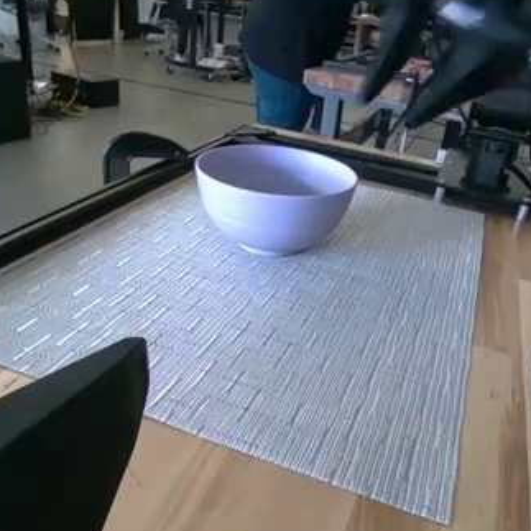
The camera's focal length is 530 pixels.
| the bowl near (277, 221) offset from the gripper tips along pointing direction (centimeters) | 32.2 |
| lateral correction for the bowl | left |
